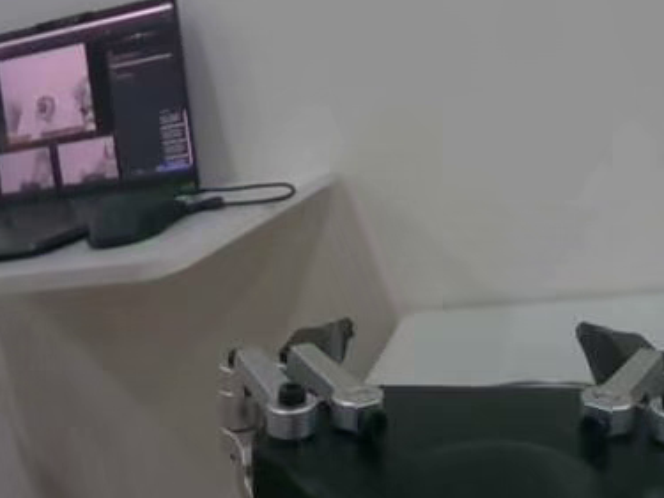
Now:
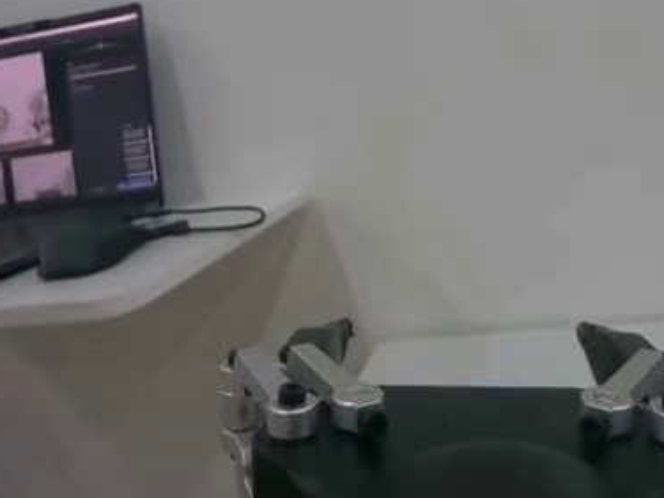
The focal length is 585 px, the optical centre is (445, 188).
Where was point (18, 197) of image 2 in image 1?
[65, 180]
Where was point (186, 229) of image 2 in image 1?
[221, 204]
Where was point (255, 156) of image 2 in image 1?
[285, 138]
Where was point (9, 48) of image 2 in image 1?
[55, 40]
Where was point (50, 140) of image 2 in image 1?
[93, 127]
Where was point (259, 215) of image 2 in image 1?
[289, 190]
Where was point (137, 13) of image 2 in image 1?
[171, 3]
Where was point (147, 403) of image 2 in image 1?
[187, 376]
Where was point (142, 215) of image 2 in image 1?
[180, 193]
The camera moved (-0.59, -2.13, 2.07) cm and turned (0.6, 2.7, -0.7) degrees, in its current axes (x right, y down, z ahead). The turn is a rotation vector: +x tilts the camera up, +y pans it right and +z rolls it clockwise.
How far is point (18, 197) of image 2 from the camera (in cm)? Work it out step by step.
In image 1: (65, 180)
Lens distortion: small
With the camera's turn undone = (65, 180) rotated by (-0.6, -2.7, 0.7) degrees = (25, 181)
Disparity in y = 181 - 197 = -16 px
Pixels from centre = 181 - 188 = -7 px
Depth = (focal length × move down - pixels from centre × move ahead) / disparity = (585 × (-2.13) - (-7) × 2.07) / (-16) = (-1246.05 - (-14.49)) / (-16) = -1231.56 / (-16) = 77.0 cm
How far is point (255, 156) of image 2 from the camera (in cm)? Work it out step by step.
In image 1: (285, 138)
Lens distortion: small
With the camera's turn undone = (285, 138) rotated by (-0.6, -2.7, 0.7) degrees = (256, 141)
Disparity in y = 141 - 156 = -15 px
Pixels from centre = 141 - 188 = -47 px
Depth = (focal length × move down - pixels from centre × move ahead) / disparity = (585 × (-2.13) - (-47) × 2.07) / (-15) = (-1246.05 - (-97.29)) / (-15) = -1148.76 / (-15) = 76.6 cm
